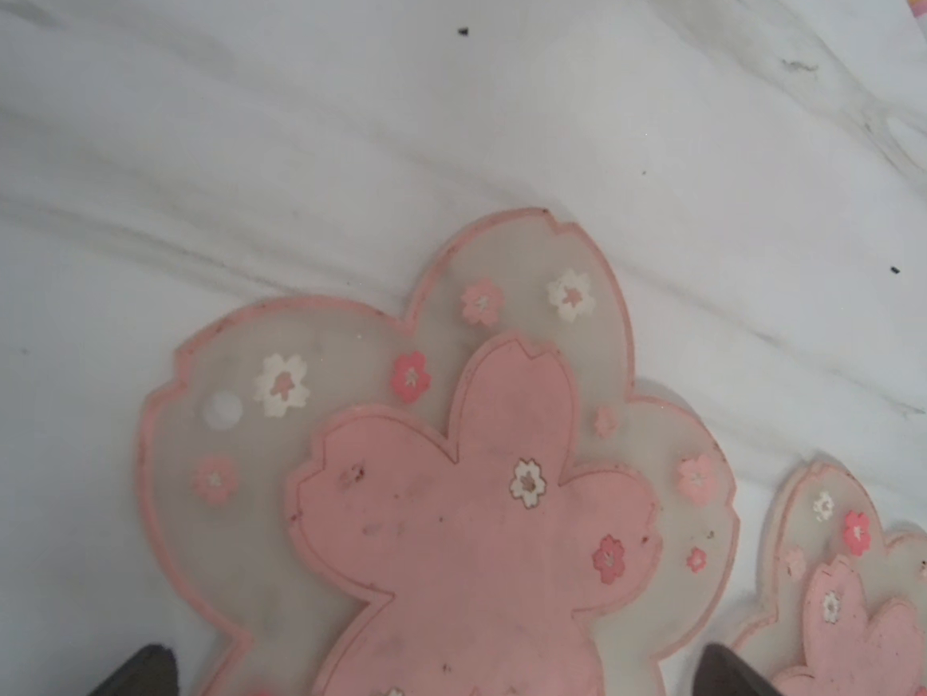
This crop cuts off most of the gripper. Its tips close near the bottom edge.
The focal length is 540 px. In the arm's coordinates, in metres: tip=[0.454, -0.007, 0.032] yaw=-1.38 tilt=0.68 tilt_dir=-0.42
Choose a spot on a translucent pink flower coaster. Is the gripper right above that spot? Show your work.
Translucent pink flower coaster: at (445, 528)
Where the gripper would land: (385, 636)
Gap right in the picture ≈ 0.014 m
Gap up in the picture ≈ 0.020 m
Picture right, in the arm's axes = (cos(yaw), sin(yaw)) = (cos(-1.38), sin(-1.38)) = (0.190, -0.982)
Picture up, in the arm's axes = (-sin(yaw), cos(yaw)) = (0.982, 0.190)
Move = gap right · picture right + gap up · picture up = 0.014 · (0.190, -0.982) + 0.020 · (0.982, 0.190) = (0.022, -0.010) m
Goal = tip + move = (0.454, -0.007) + (0.022, -0.010) = (0.476, -0.017) m
Length of the move = √(0.022² + (-0.010)²) = 0.024 m
Lined up (within 0.02 m)? 0.024 ≥ 0.02, so no
